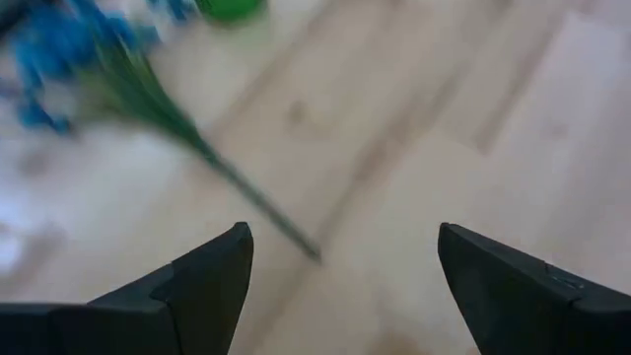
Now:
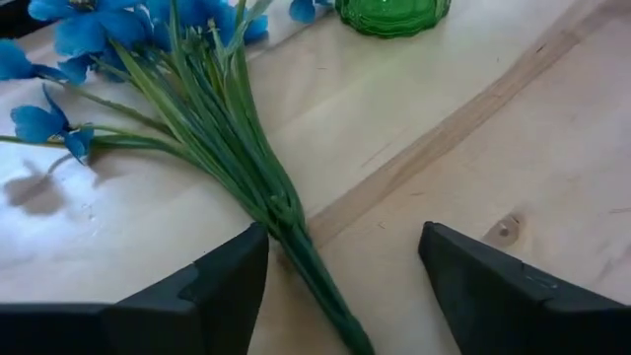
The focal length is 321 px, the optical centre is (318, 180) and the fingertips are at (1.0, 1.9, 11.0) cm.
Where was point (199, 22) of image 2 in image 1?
[115, 40]
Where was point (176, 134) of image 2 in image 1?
[121, 110]
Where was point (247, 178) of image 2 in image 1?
[168, 123]
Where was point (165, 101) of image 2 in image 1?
[107, 92]
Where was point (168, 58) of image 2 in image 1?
[100, 66]
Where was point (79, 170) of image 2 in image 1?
[64, 147]
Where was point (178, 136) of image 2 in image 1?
[122, 111]
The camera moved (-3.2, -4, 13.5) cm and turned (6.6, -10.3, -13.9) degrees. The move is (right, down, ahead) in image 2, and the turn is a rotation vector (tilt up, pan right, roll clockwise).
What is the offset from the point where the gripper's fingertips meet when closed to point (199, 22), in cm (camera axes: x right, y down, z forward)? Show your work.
In image 1: (115, 40)
Lens distortion: small, but the parallax is too slight for a reliable depth
Depth ~ 14.8 cm
Right of the camera = (x - centre x) * depth / focal length = (199 - 318) * 14.8 / 321 = -5.5 cm
Down from the camera = (y - centre y) * depth / focal length = (22 - 180) * 14.8 / 321 = -7.3 cm
From the fingertips = (right, down, depth) - fingertips = (-5.5, -7.3, 14.8) - (1.0, 1.9, 11.0) = (-6.5, -9.2, 3.8) cm
Is that point where the fingertips would close? no
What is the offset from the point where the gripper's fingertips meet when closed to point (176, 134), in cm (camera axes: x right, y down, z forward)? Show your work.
In image 1: (121, 110)
Lens distortion: small, but the parallax is too slight for a reliable depth
Depth ~ 12.8 cm
Right of the camera = (x - centre x) * depth / focal length = (176 - 318) * 12.8 / 321 = -5.7 cm
Down from the camera = (y - centre y) * depth / focal length = (134 - 180) * 12.8 / 321 = -1.8 cm
From the fingertips = (right, down, depth) - fingertips = (-5.7, -1.8, 12.8) - (1.0, 1.9, 11.0) = (-6.7, -3.7, 1.8) cm
Is that point where the fingertips would close? no
